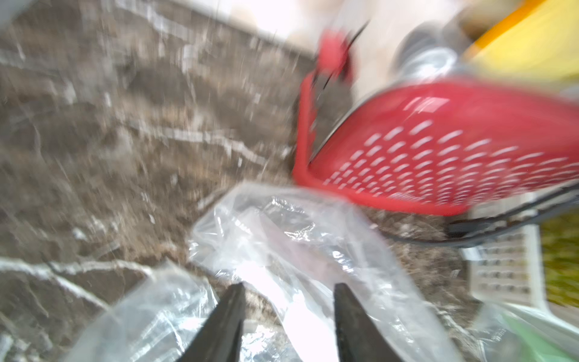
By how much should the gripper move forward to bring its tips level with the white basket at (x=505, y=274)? 0.108 m
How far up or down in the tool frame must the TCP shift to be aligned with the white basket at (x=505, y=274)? Down 0.118 m
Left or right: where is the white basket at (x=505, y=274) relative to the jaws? Right
